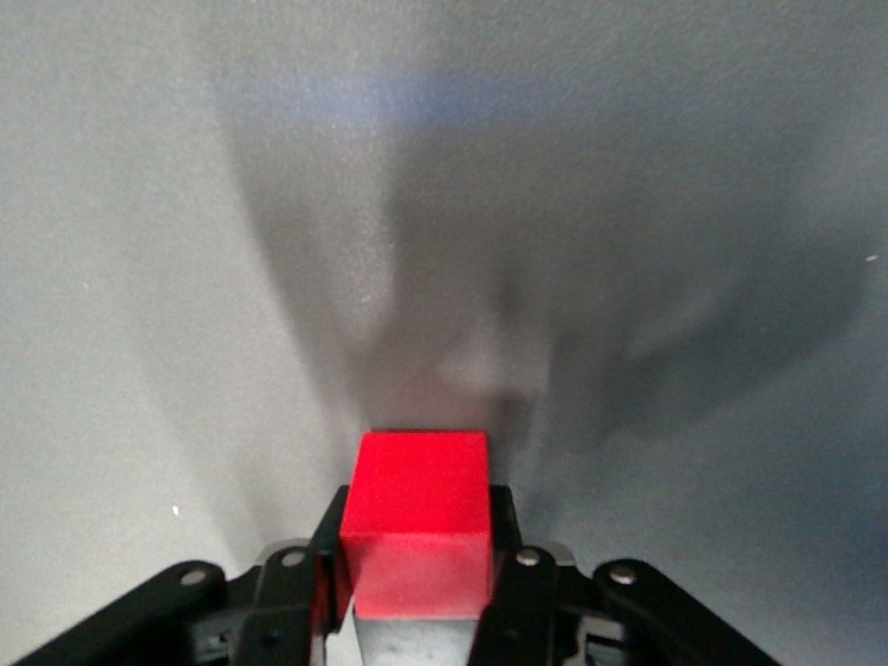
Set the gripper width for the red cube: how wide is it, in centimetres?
Just about 3.5 cm.

